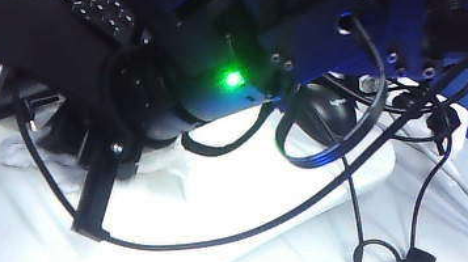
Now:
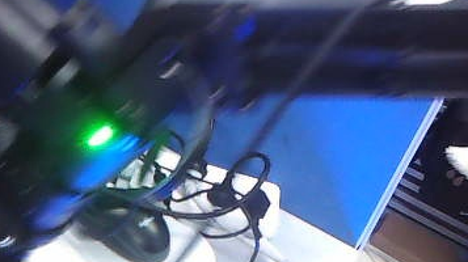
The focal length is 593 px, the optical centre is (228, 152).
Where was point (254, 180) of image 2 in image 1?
[445, 98]
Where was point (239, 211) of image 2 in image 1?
[425, 120]
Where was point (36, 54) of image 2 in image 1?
moved
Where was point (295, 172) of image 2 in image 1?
out of view
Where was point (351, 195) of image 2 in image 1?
out of view
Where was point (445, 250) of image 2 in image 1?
out of view
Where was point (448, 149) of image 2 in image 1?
out of view
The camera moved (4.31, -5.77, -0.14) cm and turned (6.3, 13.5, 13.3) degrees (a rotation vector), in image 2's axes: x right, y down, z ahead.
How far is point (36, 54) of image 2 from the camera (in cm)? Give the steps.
Match in image 1: it moved, so can't triangulate
Estimated depth ≈ 29.1 cm
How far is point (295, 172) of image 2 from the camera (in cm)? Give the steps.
Match in image 1: out of view, so can't triangulate
Estimated depth ≈ 76.4 cm
